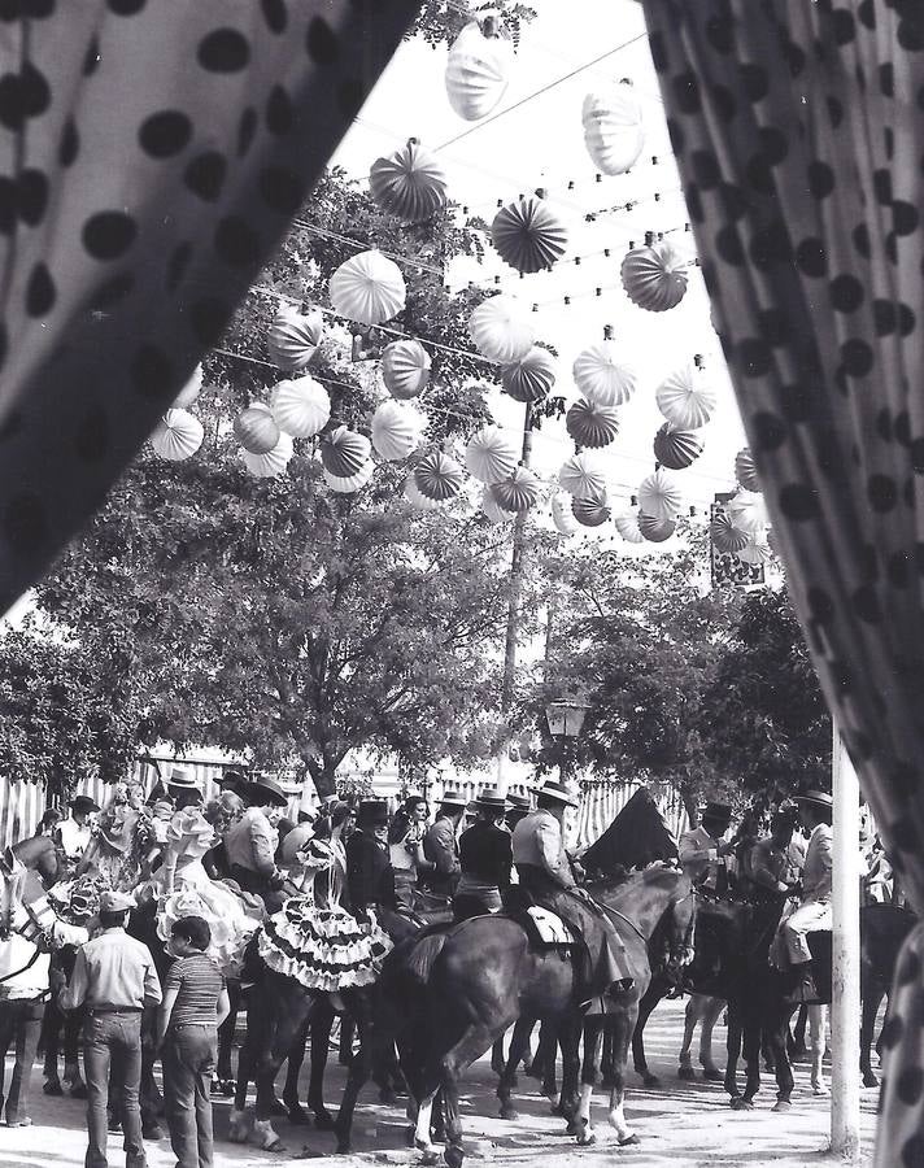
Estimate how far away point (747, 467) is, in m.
9.50
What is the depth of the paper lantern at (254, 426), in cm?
994.5
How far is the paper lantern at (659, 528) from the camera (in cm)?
1030.5
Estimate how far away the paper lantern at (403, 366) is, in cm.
902.3
